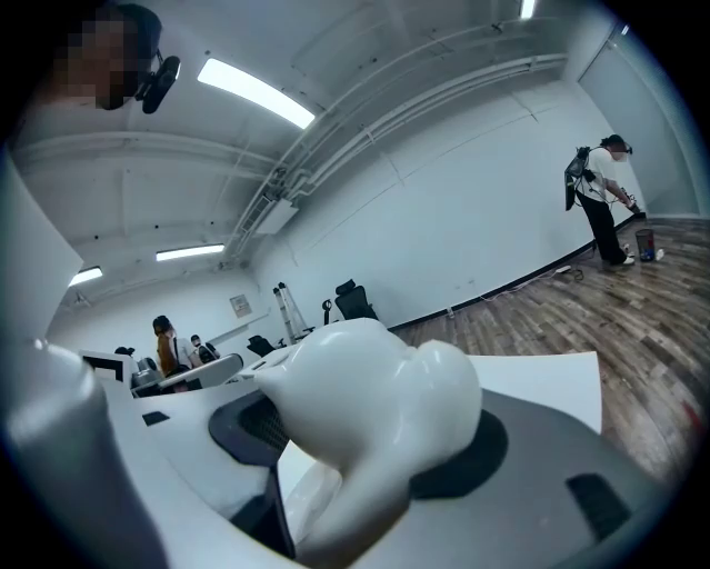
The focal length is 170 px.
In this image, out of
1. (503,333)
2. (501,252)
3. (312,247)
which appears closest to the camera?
(503,333)

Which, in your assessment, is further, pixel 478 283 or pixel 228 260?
pixel 228 260

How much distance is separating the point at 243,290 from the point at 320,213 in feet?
9.20

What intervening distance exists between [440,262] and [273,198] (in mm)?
2803

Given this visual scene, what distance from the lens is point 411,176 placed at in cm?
217.0

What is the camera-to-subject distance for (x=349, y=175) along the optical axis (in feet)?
8.38

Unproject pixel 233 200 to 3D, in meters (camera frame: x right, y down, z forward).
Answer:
(-2.153, -1.509, 2.453)

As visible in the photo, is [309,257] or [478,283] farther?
[309,257]

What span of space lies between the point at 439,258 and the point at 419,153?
1.59 m

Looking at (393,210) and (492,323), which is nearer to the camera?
(492,323)

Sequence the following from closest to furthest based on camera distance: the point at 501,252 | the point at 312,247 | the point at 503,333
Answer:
the point at 503,333 < the point at 501,252 < the point at 312,247

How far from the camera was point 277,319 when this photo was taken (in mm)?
4141

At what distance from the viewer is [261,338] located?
3.00 m

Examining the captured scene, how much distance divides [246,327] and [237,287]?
3.418 feet

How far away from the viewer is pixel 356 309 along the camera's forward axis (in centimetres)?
247.3

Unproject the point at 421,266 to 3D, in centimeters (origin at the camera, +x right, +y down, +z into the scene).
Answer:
(100.1, -27.9, 242.1)

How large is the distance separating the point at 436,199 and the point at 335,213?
5.442 feet

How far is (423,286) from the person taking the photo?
2.47m

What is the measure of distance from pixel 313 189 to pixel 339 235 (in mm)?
874

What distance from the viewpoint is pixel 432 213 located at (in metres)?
2.18

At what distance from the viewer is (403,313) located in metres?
2.71

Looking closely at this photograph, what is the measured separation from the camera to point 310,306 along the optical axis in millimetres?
3528

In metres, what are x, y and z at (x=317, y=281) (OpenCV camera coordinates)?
(-0.754, -0.056, 3.304)
